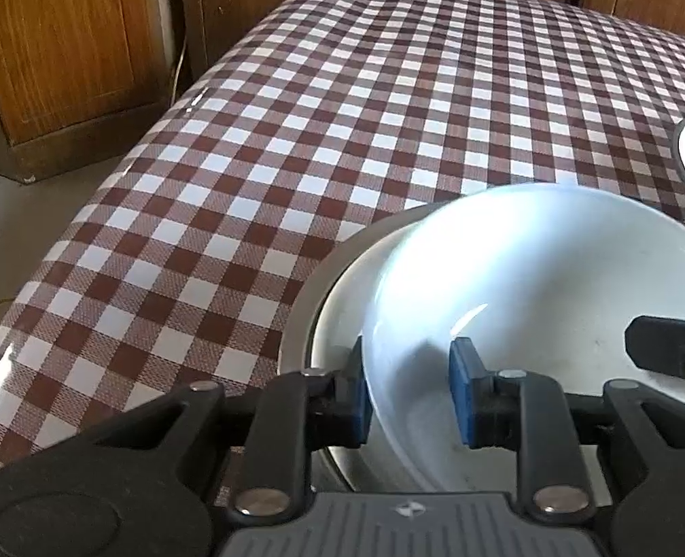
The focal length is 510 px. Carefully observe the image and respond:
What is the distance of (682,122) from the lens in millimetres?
301

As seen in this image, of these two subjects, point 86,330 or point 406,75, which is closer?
point 86,330

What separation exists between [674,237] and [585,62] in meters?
0.361

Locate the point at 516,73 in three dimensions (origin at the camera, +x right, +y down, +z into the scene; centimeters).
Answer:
(15.0, -17.9, 39.8)

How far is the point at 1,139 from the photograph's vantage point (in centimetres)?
91.1

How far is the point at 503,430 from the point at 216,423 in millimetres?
59

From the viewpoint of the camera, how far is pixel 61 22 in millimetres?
793

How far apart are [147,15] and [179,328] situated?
0.918 m

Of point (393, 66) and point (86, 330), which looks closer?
point (86, 330)

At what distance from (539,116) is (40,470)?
0.381 meters

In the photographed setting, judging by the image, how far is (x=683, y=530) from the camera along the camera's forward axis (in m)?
0.047

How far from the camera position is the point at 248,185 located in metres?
0.283

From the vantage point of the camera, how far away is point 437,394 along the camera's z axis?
152 mm

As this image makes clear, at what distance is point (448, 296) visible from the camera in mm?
165

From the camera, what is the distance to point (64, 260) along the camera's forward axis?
23.9cm

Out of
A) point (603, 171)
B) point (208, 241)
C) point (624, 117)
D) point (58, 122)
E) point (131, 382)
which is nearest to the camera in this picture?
point (131, 382)

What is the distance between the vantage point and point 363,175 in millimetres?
297

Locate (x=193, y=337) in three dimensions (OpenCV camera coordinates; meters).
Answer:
(-0.067, 0.027, 0.218)

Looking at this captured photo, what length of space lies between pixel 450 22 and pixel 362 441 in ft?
1.588

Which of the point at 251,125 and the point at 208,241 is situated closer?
the point at 208,241

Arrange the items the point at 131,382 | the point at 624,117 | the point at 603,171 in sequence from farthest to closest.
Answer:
the point at 624,117, the point at 603,171, the point at 131,382

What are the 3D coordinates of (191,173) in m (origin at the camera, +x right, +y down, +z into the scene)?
(-0.090, -0.060, 0.285)

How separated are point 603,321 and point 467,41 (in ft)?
1.214
